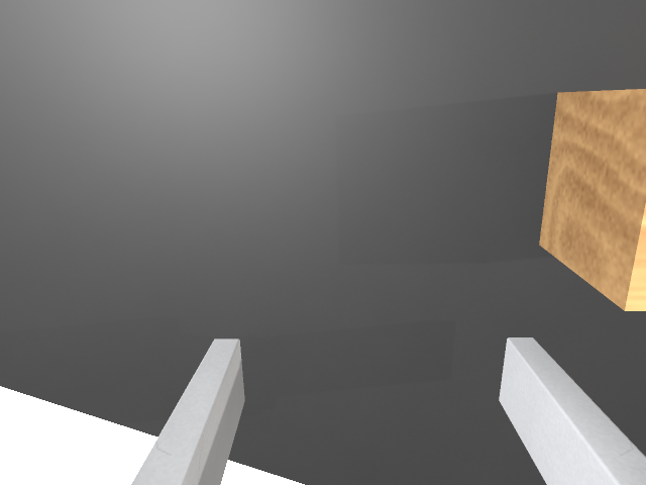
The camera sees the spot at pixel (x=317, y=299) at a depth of 12.1 cm.
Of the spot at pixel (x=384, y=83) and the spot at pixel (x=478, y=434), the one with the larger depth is the spot at pixel (x=478, y=434).
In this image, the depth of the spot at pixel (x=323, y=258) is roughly 11.7 cm.
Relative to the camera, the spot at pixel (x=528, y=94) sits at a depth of 10.1 cm.
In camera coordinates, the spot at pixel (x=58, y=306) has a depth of 12.7 cm.
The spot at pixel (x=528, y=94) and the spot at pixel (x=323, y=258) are 6.3 cm apart.
